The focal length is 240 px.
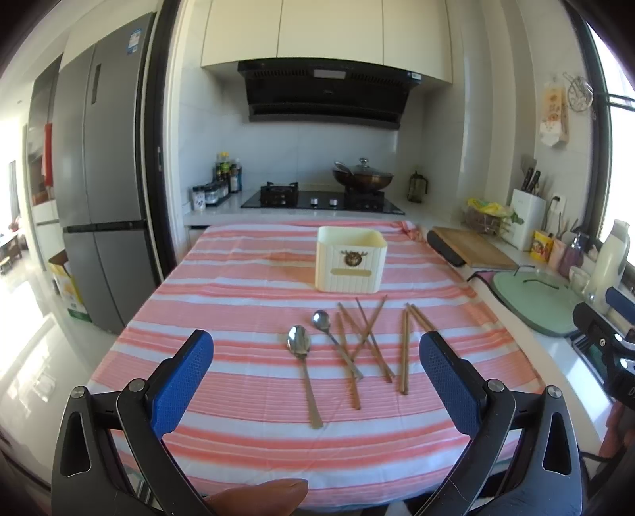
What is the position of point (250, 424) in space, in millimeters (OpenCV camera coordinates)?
(-90, 222, 276)

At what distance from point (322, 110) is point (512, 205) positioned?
1.09 meters

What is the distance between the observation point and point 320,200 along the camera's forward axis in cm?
119.6

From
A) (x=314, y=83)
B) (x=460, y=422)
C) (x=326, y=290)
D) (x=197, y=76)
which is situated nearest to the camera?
(x=460, y=422)

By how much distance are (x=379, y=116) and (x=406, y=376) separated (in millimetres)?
1345

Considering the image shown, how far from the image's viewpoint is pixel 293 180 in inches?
57.53

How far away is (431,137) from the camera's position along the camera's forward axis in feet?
3.91

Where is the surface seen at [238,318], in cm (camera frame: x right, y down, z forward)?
(-15.8, 11.6, 48.2)

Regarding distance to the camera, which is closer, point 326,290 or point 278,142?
point 326,290

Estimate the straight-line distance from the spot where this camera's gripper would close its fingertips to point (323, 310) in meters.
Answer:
0.37

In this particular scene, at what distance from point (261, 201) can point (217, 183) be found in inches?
10.00

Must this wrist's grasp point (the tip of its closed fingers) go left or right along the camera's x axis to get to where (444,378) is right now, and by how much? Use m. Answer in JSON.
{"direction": "right", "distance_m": 0.052}

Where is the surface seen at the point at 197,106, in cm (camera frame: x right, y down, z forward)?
(-56.9, -75.7, 91.1)

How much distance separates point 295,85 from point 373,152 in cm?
63.0

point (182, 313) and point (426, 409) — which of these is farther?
point (182, 313)

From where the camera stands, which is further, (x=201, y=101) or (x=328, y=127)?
(x=328, y=127)

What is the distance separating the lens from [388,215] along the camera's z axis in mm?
1047

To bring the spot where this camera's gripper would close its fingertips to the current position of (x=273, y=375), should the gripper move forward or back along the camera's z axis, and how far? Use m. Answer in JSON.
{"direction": "forward", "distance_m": 0.231}

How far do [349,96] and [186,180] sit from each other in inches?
36.90

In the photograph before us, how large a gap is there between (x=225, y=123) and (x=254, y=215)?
0.80 metres

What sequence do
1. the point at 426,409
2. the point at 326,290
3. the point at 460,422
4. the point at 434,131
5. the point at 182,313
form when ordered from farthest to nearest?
the point at 434,131, the point at 326,290, the point at 182,313, the point at 426,409, the point at 460,422

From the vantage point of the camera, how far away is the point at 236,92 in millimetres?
1191

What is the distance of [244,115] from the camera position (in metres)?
1.26

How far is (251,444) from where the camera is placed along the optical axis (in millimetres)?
245

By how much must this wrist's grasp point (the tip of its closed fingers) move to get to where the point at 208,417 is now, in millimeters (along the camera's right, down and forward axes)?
(-151, 184, 142)

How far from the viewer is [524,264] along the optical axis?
2.185 ft

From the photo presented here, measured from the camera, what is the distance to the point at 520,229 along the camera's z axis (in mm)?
767
